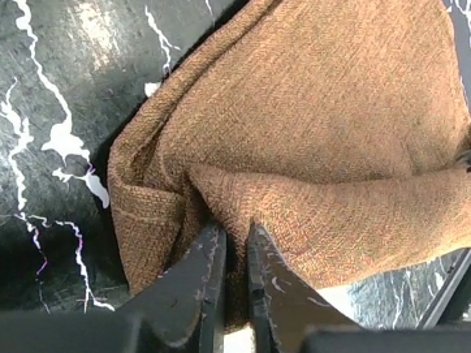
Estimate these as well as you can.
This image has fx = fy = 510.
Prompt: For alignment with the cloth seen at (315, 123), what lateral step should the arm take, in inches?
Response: About 1.1 inches right.

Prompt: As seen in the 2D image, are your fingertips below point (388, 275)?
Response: No.

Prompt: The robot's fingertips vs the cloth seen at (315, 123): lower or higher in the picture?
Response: The robot's fingertips are lower in the picture.

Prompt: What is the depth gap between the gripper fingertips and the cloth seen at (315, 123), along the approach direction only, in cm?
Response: Around 6.3 centimeters forward.

